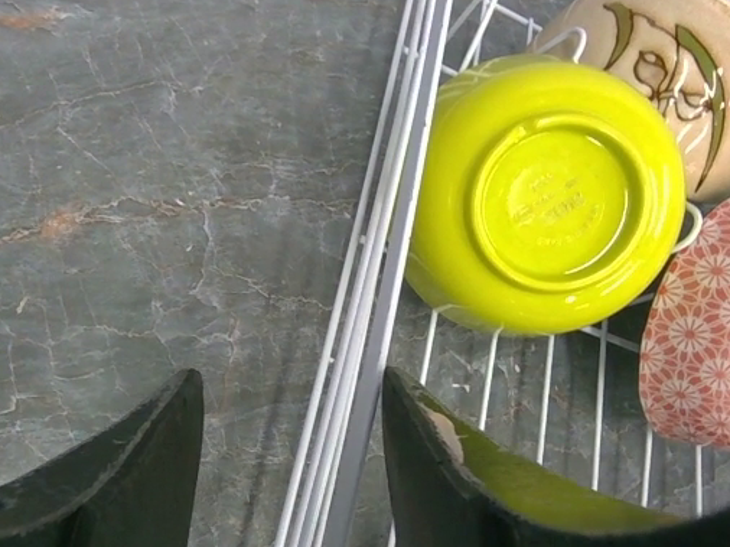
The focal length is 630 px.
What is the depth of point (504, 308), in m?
0.220
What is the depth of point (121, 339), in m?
0.249
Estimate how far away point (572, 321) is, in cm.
22.0
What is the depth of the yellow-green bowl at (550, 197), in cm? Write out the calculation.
True size ~ 9.3 cm
Opposite edges: (526, 334), (578, 65)
Size in the image = sqrt((578 - 526)**2 + (334 - 65)**2) = 274 px
Depth = focal length * true size / size in the image = 630 * 9.3 / 274 = 21.4 cm
